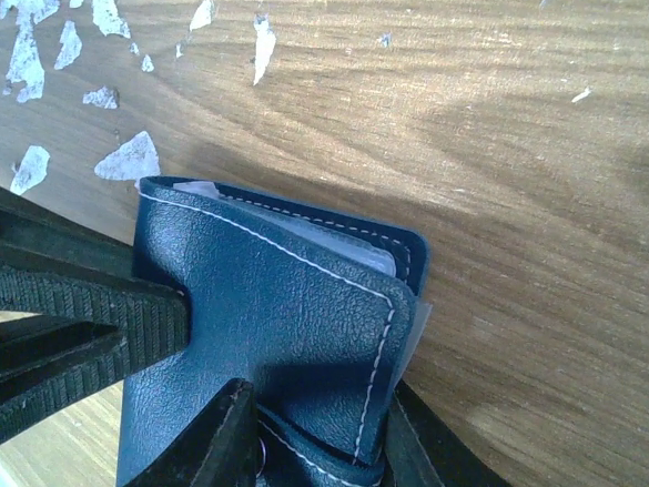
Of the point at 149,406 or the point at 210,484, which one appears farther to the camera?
the point at 149,406

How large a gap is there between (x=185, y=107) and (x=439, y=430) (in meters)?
0.10

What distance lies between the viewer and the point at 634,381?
0.243 feet

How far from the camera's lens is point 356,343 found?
8.0 cm

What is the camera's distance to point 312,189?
0.10 meters

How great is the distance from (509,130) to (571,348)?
0.136 ft

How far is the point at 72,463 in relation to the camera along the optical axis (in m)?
0.17

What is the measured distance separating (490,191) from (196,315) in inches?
2.83

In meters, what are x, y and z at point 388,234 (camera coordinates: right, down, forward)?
(0.014, -0.002, 0.092)

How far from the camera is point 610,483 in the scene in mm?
77

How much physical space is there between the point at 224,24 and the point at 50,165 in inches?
3.82

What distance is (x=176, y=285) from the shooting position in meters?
0.11

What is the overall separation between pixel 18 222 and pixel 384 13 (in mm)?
103

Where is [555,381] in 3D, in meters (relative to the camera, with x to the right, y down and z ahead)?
(0.043, 0.026, 0.080)

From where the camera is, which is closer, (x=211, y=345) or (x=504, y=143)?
(x=504, y=143)

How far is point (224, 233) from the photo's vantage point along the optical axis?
0.10m

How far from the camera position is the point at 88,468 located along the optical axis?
168 millimetres

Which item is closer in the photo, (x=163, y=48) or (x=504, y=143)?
(x=504, y=143)

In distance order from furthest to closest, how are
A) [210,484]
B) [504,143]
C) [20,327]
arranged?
[20,327]
[504,143]
[210,484]

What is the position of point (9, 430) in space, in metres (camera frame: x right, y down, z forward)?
(-0.070, 0.042, 0.093)

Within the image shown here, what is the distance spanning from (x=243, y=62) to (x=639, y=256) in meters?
0.10

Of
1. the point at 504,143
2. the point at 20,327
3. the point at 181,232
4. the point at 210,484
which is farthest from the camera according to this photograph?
the point at 20,327

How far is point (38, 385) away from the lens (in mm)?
94
